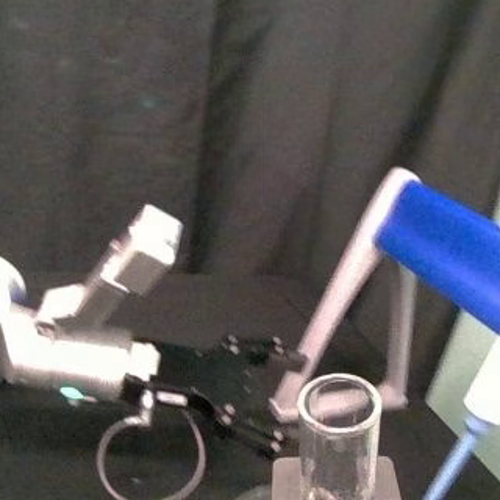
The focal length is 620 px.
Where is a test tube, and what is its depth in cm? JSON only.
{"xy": [338, 403], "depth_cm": 15.6}
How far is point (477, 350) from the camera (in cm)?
108.3
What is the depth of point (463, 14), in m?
0.881
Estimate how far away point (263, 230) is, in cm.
96.6
